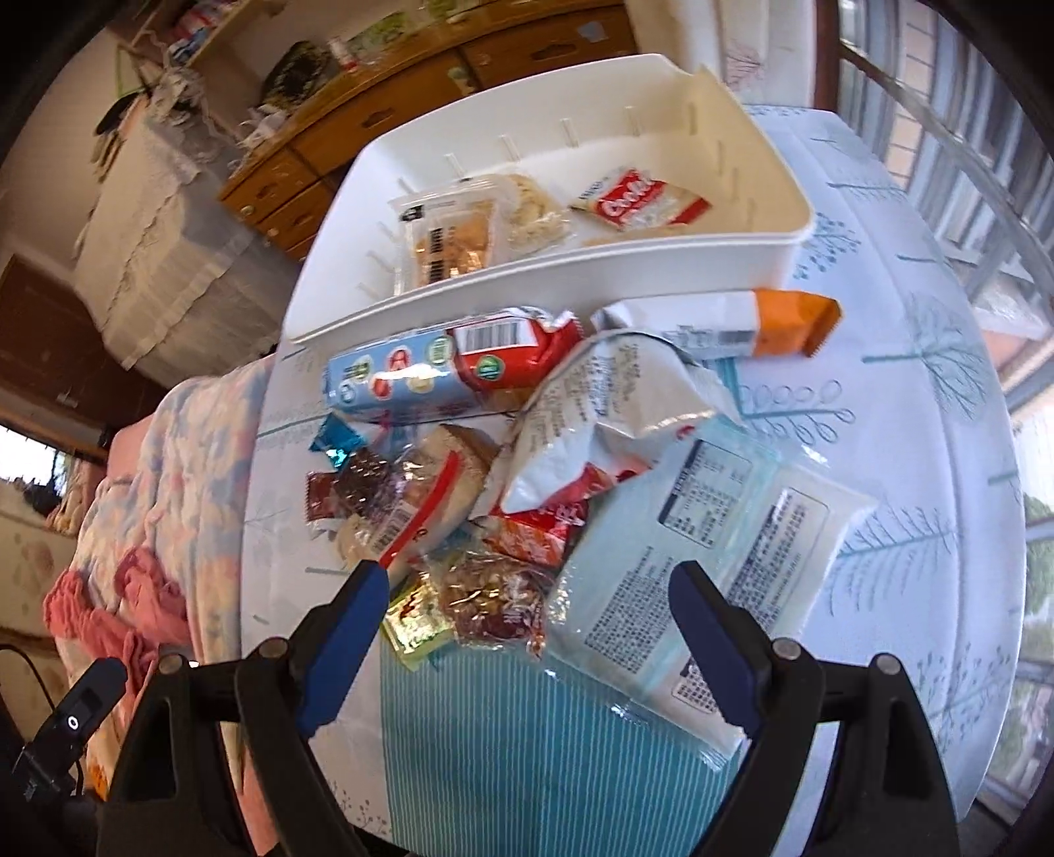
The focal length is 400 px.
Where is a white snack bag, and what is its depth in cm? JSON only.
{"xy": [601, 420], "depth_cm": 15.3}
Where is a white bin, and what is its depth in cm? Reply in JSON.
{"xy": [565, 126], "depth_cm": 27.1}
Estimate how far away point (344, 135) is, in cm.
65.2
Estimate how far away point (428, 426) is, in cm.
26.8
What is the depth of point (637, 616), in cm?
17.4
